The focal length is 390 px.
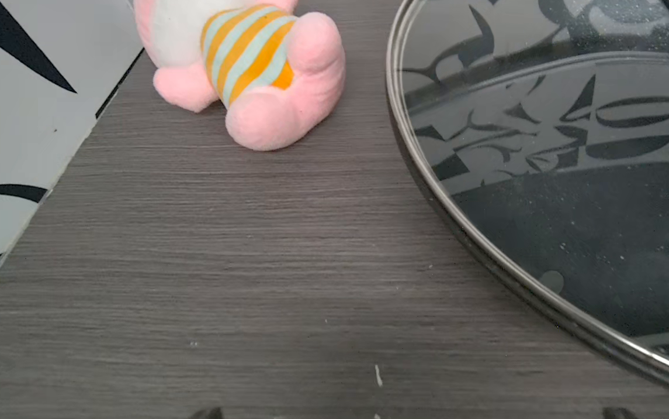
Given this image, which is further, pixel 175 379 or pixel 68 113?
pixel 68 113

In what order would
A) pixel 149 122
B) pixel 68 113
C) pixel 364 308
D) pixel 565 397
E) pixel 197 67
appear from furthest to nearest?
pixel 68 113 > pixel 149 122 > pixel 197 67 > pixel 364 308 > pixel 565 397

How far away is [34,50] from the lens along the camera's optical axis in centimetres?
39.3

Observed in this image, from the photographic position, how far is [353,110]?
0.312m

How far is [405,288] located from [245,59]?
0.560 ft

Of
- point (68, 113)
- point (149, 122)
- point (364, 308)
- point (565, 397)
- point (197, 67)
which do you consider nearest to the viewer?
point (565, 397)

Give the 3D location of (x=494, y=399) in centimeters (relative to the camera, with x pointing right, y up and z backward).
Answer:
(7.6, -8.4, -17.4)

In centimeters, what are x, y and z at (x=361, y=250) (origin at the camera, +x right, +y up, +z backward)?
(1.8, -2.3, -23.6)

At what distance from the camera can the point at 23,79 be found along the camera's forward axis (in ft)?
1.262

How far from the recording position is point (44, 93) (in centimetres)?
40.0

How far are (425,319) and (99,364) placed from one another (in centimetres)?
17.4

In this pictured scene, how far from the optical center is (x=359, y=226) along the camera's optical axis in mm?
247

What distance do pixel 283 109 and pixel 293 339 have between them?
0.435 feet

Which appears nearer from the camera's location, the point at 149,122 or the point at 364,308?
the point at 364,308

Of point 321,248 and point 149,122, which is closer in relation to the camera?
point 321,248

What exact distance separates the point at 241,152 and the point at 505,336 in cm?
21.9

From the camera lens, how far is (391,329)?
205mm

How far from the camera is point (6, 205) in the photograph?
37.1 cm

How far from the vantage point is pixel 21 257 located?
288mm

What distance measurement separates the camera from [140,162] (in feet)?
1.063

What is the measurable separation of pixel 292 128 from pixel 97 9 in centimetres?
31.3

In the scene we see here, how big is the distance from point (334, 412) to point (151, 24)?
26.6 cm

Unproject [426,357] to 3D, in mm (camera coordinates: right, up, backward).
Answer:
(47, -70, -193)
